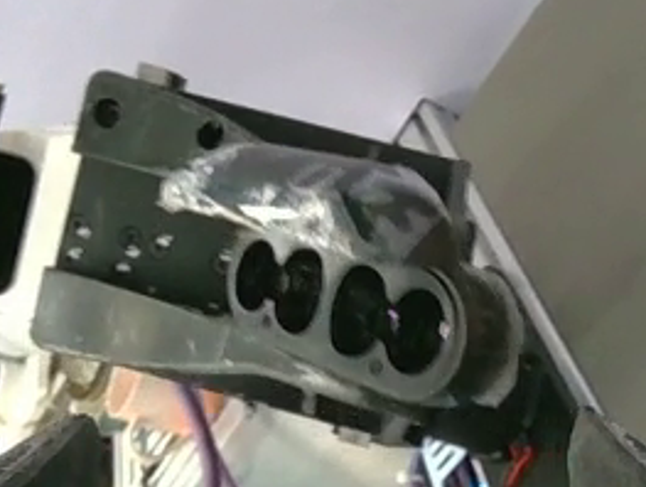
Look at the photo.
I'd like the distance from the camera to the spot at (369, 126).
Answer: Depth: 0.785 metres.
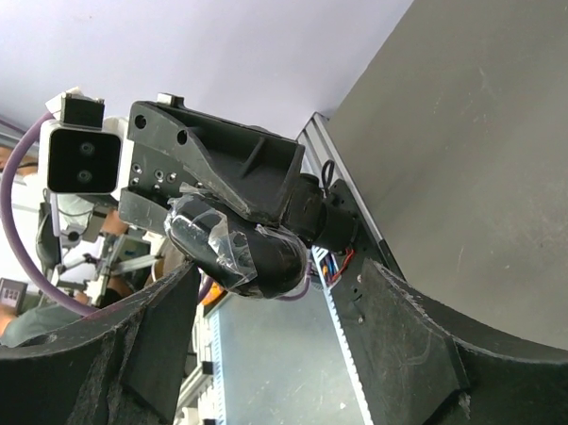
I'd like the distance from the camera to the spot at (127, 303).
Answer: Depth: 0.098 metres.
